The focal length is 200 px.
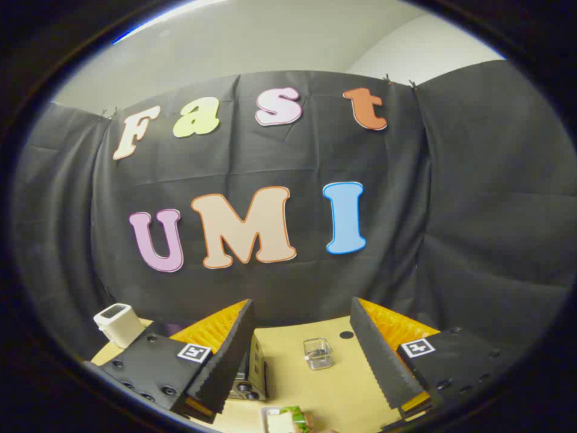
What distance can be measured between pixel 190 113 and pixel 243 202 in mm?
565

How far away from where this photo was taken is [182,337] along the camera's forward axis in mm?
76

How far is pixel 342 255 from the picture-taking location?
758mm

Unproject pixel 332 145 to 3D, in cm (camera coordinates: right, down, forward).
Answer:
(17.5, -33.8, 75.7)

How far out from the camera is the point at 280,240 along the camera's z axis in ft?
2.382

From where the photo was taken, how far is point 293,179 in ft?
2.420

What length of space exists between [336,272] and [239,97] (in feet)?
3.220

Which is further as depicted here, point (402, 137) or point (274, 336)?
point (402, 137)

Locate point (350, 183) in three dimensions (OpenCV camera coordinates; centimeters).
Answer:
(24.5, -15.6, 75.6)

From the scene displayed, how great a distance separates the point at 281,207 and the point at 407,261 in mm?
662

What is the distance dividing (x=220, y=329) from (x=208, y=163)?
2.459 feet

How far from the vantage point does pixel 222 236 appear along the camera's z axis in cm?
70.9

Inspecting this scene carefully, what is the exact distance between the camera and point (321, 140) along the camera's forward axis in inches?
29.63

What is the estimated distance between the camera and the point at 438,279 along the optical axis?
26.22 inches

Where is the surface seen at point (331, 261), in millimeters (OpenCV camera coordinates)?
(170, 204, 752)

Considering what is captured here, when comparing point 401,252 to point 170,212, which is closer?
point 170,212

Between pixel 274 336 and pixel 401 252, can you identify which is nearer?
pixel 274 336

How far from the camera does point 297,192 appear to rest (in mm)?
739

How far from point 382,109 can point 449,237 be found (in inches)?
30.78

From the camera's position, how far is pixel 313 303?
744 mm

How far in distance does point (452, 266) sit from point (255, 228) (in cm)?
85.0
